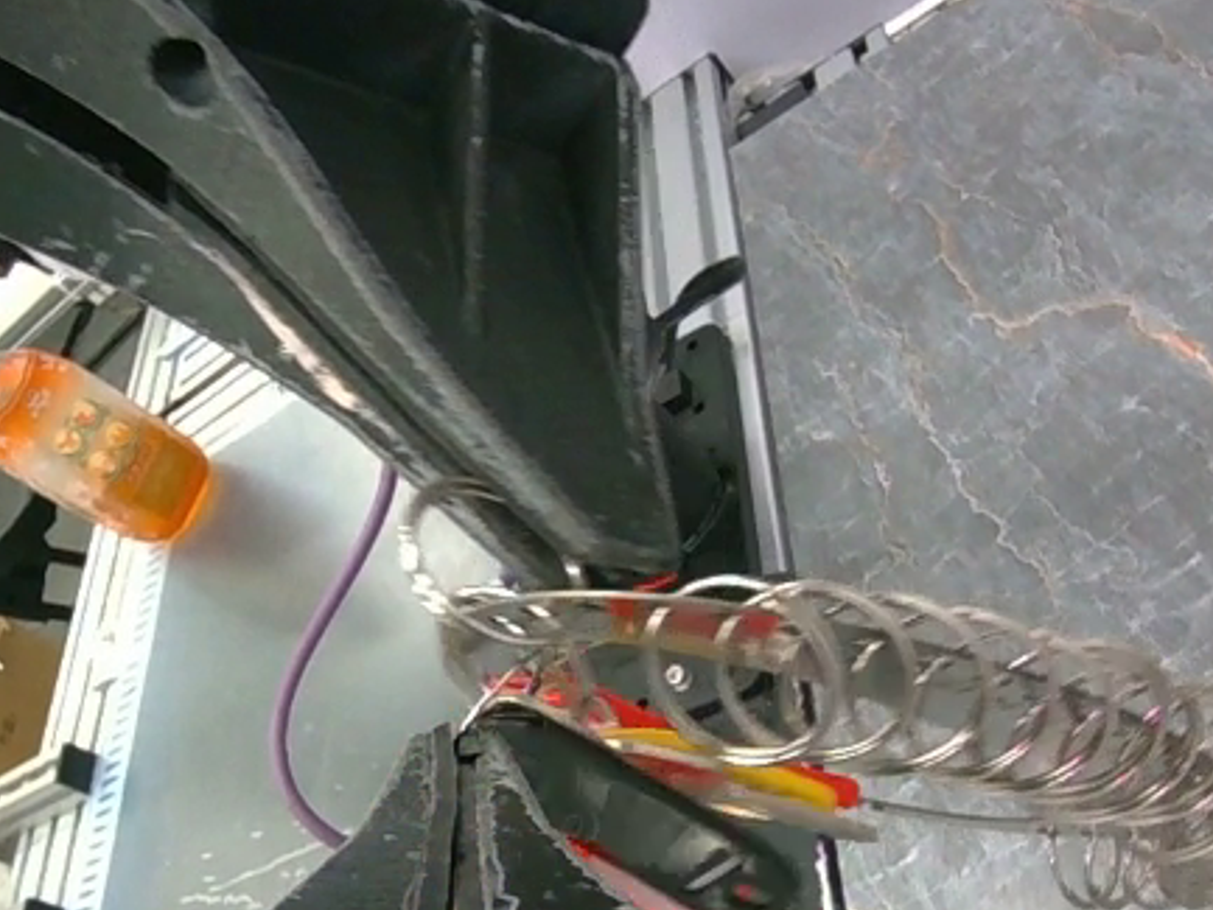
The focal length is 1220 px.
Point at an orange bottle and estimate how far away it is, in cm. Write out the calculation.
Location: (60, 432)
Endpoints: (27, 482), (94, 375)
Size in the image = √((94 - 27)² + (482 - 375)²) = 126 px
Real size ≈ 8.3 cm
Depth = focal length × real size / size in the image = 1220 × 8.3 / 126 = 80.4 cm
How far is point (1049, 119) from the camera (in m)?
0.497
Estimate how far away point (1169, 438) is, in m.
0.401
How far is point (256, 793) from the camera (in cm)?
66.6
